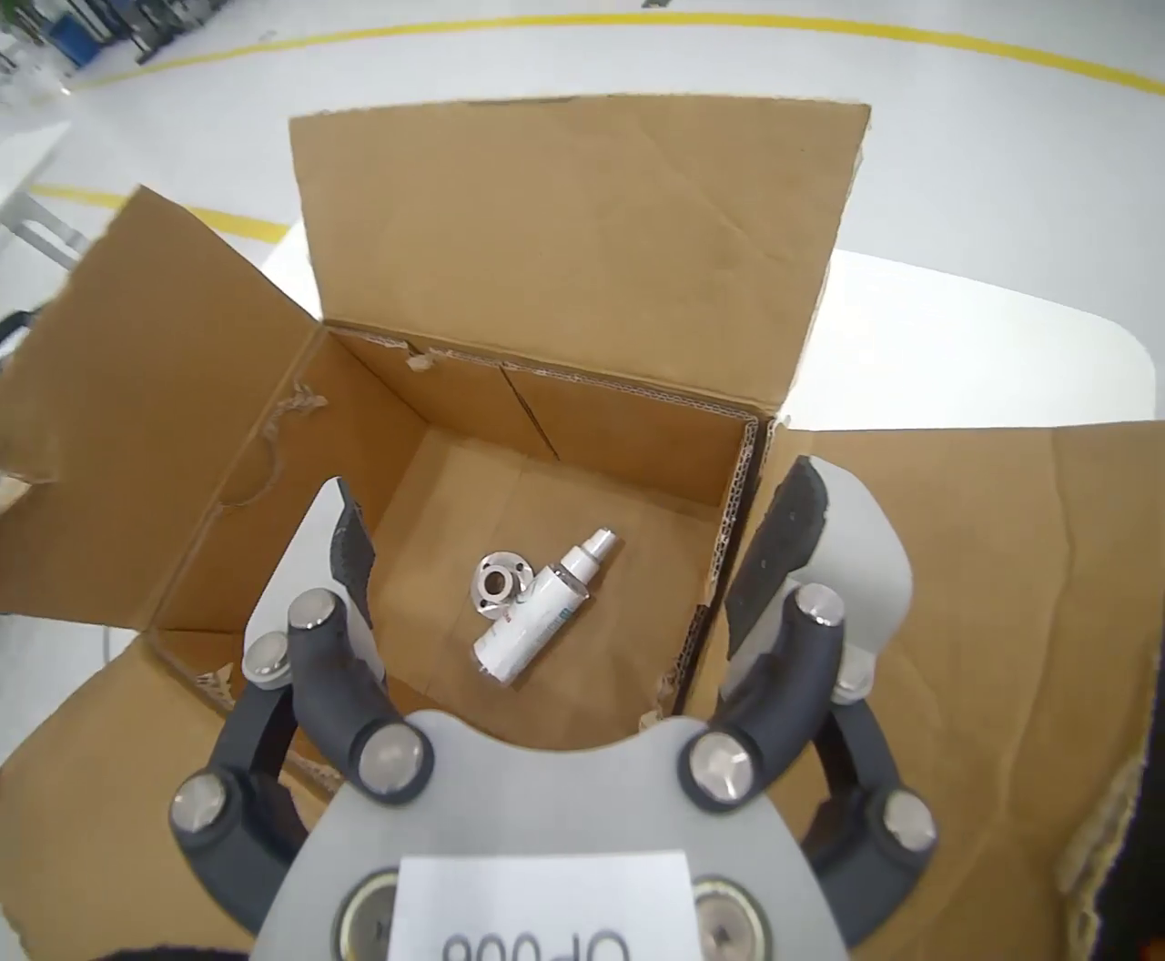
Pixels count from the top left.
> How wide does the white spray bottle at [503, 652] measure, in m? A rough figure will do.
0.04m wide.
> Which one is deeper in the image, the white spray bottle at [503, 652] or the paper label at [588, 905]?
It's the white spray bottle.
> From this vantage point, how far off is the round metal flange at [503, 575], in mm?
I'd estimate 349mm.
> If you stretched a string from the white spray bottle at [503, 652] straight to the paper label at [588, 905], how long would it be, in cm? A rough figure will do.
That's roughly 28cm.
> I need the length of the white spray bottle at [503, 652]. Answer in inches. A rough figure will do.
Approximately 5in.
